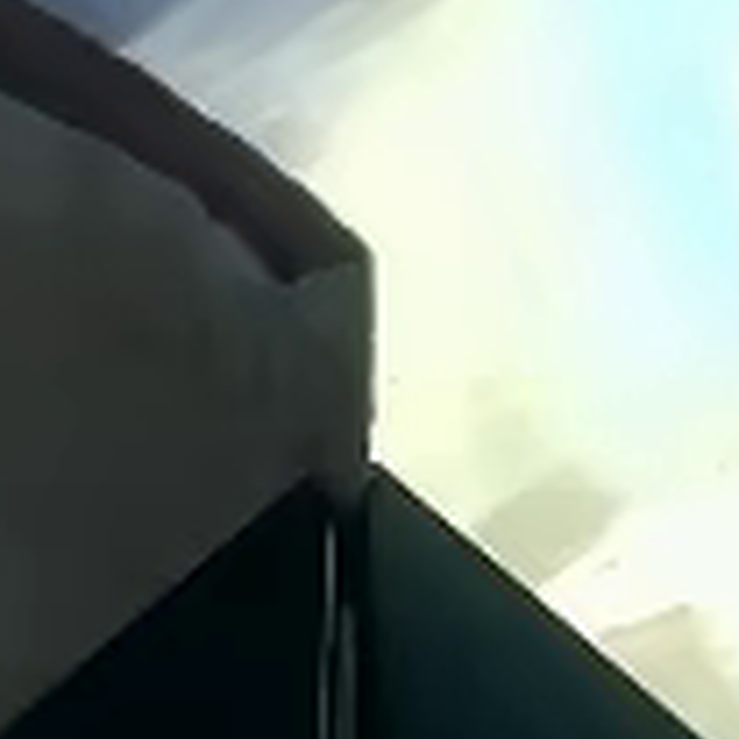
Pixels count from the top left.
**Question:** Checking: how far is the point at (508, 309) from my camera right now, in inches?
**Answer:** 11.0 in

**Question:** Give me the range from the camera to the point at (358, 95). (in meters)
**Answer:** 0.284 m

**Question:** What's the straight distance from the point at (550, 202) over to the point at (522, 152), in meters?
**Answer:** 0.010 m

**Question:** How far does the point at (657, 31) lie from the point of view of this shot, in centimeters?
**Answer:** 27.7 cm

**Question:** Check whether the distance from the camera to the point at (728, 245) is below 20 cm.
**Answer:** no

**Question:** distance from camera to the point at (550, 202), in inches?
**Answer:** 11.0 in

